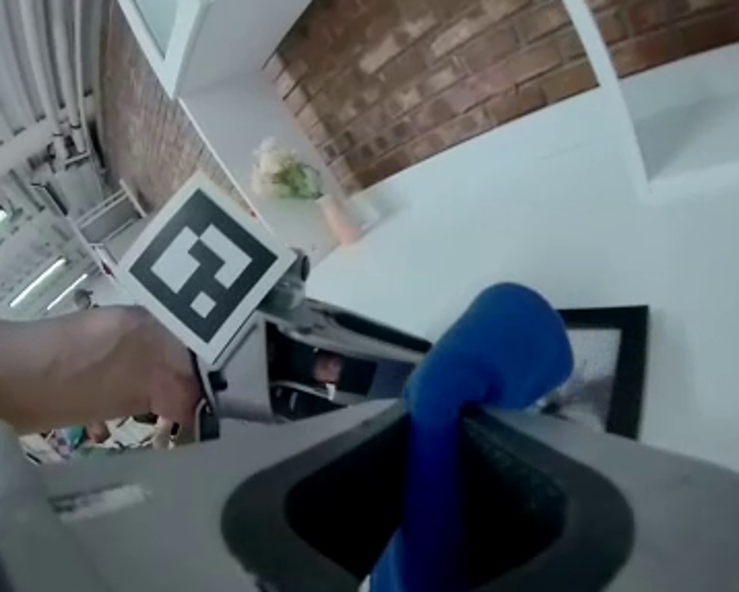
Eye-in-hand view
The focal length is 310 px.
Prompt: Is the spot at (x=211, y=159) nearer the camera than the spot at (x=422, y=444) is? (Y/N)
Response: N.

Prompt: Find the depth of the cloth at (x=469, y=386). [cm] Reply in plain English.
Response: Close to 10.3 cm.

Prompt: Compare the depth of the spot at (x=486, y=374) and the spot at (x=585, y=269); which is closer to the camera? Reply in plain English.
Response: Pretty sure it's the spot at (x=486, y=374).

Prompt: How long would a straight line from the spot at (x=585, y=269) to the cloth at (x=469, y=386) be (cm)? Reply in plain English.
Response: 18.5 cm or so.

